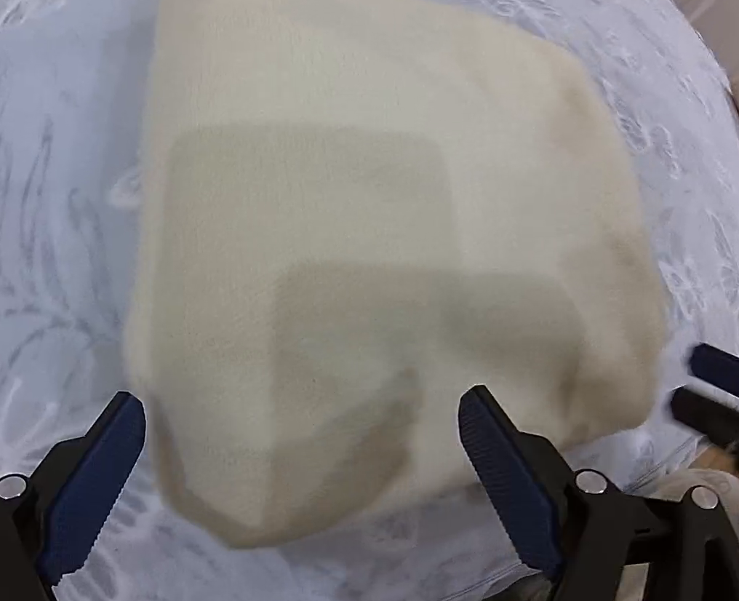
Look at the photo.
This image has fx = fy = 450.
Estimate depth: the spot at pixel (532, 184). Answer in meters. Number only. 0.172
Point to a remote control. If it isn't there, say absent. absent
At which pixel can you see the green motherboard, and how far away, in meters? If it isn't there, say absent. absent
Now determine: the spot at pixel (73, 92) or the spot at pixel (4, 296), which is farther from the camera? spot at pixel (73, 92)
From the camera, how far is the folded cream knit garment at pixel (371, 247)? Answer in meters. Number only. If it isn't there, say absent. 0.135
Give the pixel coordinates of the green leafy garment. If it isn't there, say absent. absent
